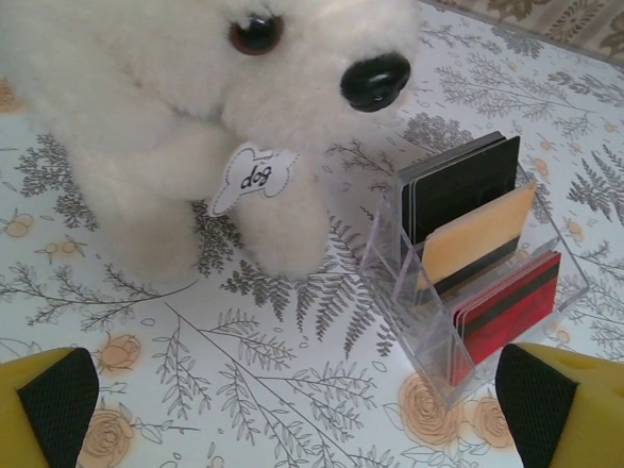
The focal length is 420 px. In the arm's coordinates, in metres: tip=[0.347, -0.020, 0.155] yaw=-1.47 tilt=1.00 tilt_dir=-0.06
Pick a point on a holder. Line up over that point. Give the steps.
Holder: pixel (417, 314)
Going straight down, the gripper lands at: (231, 414)
Offset right in the picture ≈ 0.095 m
Offset up in the picture ≈ 0.047 m
Picture right, in the arm's axes = (cos(yaw), sin(yaw)) = (cos(-1.47), sin(-1.47)) = (0.101, -0.995)
Picture up, in the arm's axes = (-sin(yaw), cos(yaw)) = (0.995, 0.101)
Move = offset right * picture right + offset up * picture up = 0.095 * (0.101, -0.995) + 0.047 * (0.995, 0.101) = (0.056, -0.090) m
Goal = tip + move = (0.347, -0.020) + (0.056, -0.090) = (0.403, -0.110) m
Distance to move = sqrt(0.056^2 + (-0.090)^2) = 0.106 m
Lined up to begin with (within 0.02 m)? 0.106 >= 0.02, so no
